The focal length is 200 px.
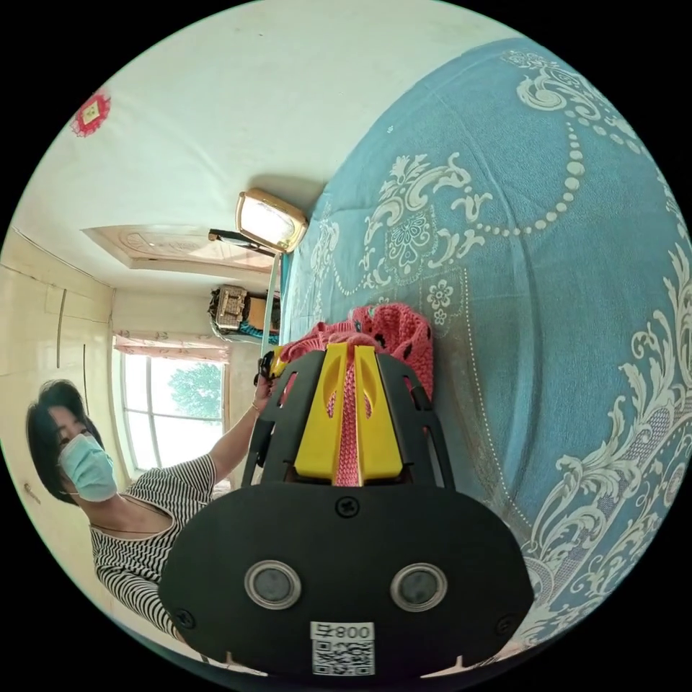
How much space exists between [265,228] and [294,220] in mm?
226

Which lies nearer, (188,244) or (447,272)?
(447,272)

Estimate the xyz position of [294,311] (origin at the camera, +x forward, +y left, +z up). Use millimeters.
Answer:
(891, 247, 188)

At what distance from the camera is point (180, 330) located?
2434 millimetres

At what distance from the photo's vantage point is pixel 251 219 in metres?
0.83

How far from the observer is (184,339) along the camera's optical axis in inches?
95.78

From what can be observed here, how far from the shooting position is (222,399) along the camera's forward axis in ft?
9.50

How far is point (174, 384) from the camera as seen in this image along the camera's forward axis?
101.28 inches

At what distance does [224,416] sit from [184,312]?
1.79 m

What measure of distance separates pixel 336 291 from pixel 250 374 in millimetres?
2977

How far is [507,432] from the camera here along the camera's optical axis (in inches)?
5.28

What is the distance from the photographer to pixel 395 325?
0.26m

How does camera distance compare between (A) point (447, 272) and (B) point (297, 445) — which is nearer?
(B) point (297, 445)

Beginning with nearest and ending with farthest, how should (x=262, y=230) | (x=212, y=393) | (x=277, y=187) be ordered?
(x=277, y=187)
(x=262, y=230)
(x=212, y=393)

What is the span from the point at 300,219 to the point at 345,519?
1.00 meters

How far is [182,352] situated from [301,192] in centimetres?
295.4

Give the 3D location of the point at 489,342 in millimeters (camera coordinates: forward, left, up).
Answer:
(162, -132, 10)

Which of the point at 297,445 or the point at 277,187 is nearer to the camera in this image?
the point at 297,445

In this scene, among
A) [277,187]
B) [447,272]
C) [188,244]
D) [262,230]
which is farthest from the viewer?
[188,244]

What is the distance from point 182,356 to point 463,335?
3.42 meters

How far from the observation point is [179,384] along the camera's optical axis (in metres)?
2.61

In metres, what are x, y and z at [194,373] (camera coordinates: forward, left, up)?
(2.715, 2.494, -0.348)

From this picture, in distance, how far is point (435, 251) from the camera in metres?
0.23
